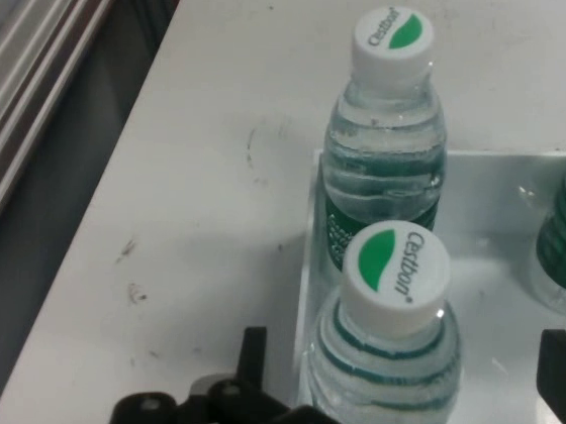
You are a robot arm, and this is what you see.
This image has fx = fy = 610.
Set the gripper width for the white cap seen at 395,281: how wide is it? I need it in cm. The breadth of the white cap seen at 395,281 is about 3.1cm.
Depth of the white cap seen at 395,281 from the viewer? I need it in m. The camera is separated from the white cap seen at 395,281 by 0.178m.
